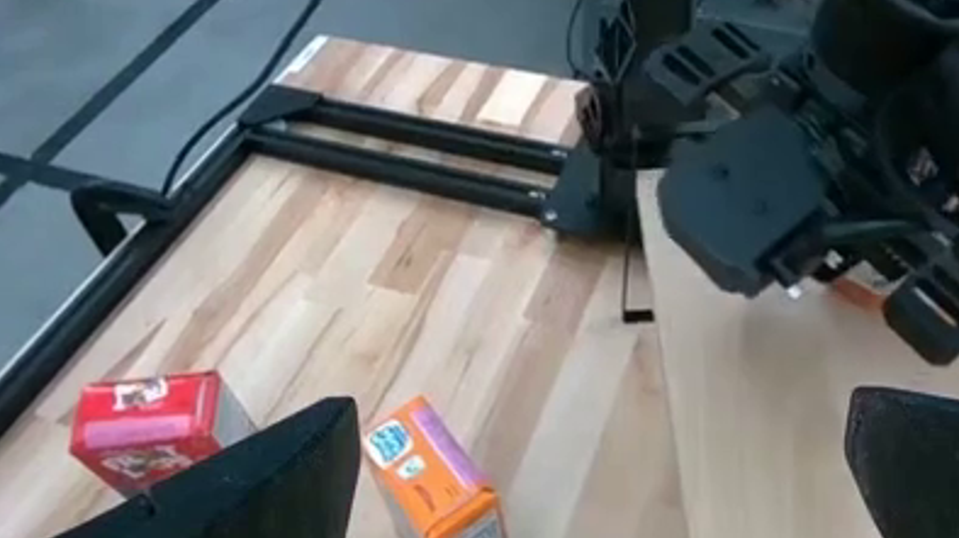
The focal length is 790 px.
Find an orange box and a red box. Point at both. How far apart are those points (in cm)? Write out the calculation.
Orange box: pixel (444, 505), depth: about 37.7 cm
Red box: pixel (142, 427), depth: about 41.2 cm
Difference across the image: about 16.5 cm
Depth difference = 41.2 - 37.7 = 3.5 cm
Straight-line distance = sqrt(difference across the image^2 + depth difference^2) = sqrt(16.5^2 + 3.5^2) = 16.9 cm
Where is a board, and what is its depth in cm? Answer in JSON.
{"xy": [789, 483], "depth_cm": 35.0}
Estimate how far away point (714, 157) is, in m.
0.311
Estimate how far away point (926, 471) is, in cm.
9.0
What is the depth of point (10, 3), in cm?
255.0
